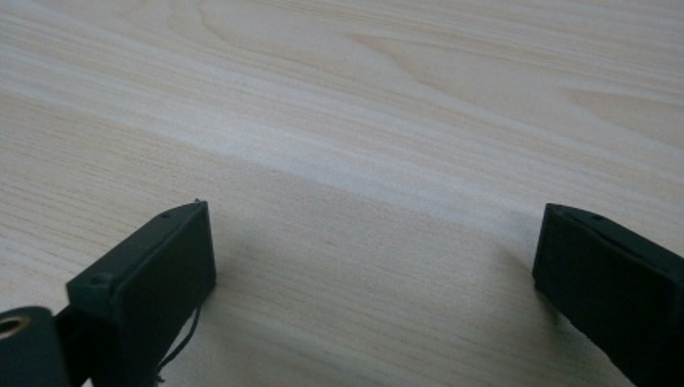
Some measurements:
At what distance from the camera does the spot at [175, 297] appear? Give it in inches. 2.7 in
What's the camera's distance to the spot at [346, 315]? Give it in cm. 9.6 cm
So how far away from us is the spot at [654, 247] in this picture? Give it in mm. 67 mm
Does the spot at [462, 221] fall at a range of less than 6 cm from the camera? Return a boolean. false
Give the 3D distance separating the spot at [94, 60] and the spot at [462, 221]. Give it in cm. 15.5 cm
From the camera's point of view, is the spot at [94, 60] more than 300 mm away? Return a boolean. false
